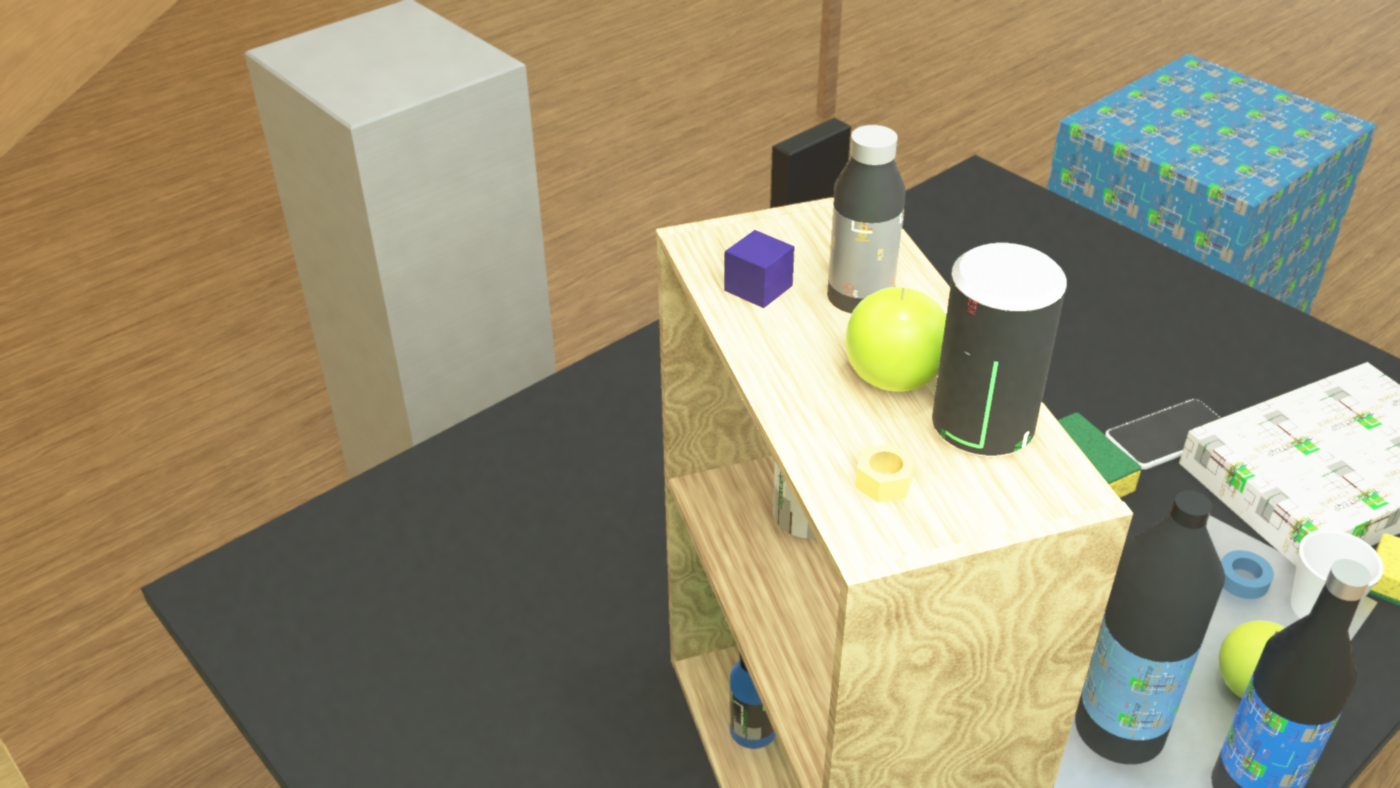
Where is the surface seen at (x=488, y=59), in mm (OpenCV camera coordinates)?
(-332, -525, 2066)

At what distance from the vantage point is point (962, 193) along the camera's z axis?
6.813 ft

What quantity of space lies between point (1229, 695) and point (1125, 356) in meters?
0.555

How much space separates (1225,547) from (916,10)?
130.17 inches

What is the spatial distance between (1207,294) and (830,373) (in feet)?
3.819

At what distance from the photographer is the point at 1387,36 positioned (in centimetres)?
426.7

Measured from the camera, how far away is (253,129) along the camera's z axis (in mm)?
3847

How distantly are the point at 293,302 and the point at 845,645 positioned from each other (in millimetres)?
2658

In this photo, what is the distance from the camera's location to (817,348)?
3.002 feet

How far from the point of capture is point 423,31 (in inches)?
84.50

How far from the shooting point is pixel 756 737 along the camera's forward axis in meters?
1.265

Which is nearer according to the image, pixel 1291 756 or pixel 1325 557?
pixel 1291 756

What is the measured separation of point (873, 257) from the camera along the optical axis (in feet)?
2.992

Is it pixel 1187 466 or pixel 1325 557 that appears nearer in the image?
pixel 1325 557

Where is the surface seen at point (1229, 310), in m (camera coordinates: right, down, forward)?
(0.738, -0.116, 1.835)

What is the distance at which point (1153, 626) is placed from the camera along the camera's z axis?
45.14 inches

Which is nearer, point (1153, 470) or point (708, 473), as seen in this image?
point (708, 473)
